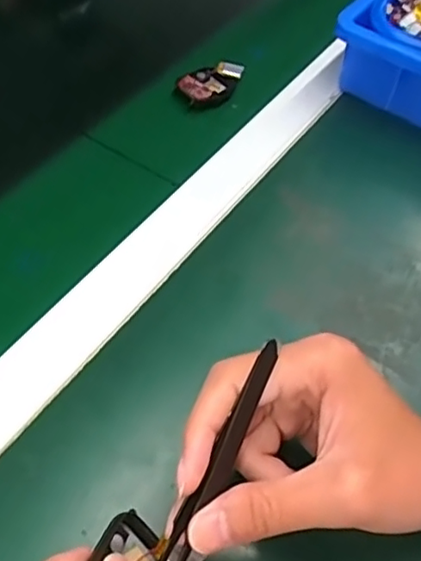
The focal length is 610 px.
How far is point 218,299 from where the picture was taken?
1.223ft

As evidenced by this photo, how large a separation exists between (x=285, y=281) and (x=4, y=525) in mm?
212

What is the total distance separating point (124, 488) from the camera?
30.4 cm

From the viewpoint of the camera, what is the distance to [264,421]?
276 mm

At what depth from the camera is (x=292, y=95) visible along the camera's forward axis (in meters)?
0.511

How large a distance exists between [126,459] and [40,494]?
0.148 ft

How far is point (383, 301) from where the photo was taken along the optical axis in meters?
0.390

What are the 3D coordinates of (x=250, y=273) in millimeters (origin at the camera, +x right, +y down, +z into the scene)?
(25, -4, 384)

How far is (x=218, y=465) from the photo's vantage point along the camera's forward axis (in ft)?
0.807

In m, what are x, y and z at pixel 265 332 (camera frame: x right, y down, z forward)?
(0.034, 0.032, 0.371)

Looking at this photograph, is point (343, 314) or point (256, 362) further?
point (343, 314)

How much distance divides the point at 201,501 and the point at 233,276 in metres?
0.167

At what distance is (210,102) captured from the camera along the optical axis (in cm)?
50.3

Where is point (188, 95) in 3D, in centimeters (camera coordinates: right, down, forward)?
(-1.8, -15.1, 50.3)

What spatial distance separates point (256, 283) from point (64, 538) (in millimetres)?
183

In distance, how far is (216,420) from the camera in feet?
0.809

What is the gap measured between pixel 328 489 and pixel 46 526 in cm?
14.1

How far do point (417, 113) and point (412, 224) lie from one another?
10.5 cm

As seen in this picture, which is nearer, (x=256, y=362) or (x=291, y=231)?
(x=256, y=362)

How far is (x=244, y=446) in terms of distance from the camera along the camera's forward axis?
0.892 ft
